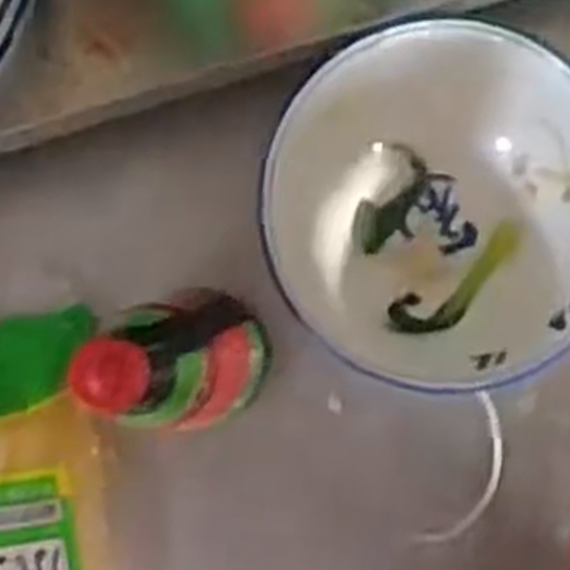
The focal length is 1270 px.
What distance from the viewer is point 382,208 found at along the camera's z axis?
689 millimetres

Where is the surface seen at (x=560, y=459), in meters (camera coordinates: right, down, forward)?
(0.151, 0.095, 0.696)

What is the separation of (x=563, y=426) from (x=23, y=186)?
0.33 m

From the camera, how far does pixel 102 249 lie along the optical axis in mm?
725

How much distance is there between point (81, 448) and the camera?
704 millimetres

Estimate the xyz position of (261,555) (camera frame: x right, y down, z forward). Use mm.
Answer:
(-13, 148, 709)

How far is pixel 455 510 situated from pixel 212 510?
133 millimetres

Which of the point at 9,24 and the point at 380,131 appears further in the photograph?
the point at 380,131

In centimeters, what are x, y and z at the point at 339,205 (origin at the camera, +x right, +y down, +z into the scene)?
(2.9, -4.3, 68.2)

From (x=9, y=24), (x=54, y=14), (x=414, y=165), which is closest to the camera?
(x=9, y=24)

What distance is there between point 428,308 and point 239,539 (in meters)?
0.17

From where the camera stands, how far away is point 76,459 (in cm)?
70.5

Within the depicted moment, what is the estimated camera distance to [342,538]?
70.1 centimetres

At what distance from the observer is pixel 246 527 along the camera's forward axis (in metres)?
0.71

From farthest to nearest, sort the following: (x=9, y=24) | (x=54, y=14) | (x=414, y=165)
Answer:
(x=414, y=165) → (x=54, y=14) → (x=9, y=24)

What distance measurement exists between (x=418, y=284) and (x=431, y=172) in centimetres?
6.2

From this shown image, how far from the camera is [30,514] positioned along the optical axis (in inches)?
26.83

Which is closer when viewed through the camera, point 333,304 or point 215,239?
point 333,304

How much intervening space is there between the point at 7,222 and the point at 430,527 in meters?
0.29

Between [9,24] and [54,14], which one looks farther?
[54,14]

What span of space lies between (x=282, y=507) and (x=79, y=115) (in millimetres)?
240

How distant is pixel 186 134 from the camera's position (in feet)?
2.35

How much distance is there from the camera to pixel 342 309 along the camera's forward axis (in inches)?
25.77
